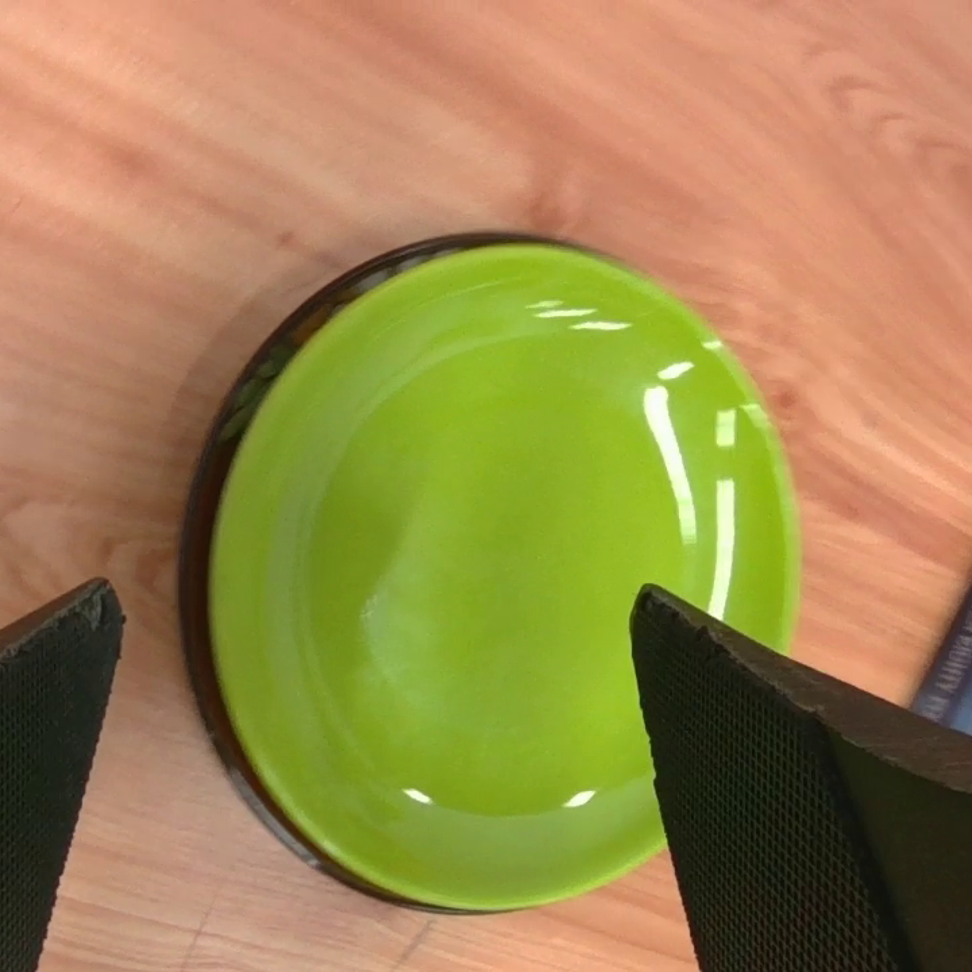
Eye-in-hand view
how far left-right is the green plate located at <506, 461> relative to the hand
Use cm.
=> 3.1 centimetres to the right
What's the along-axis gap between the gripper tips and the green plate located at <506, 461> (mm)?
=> 60 millimetres
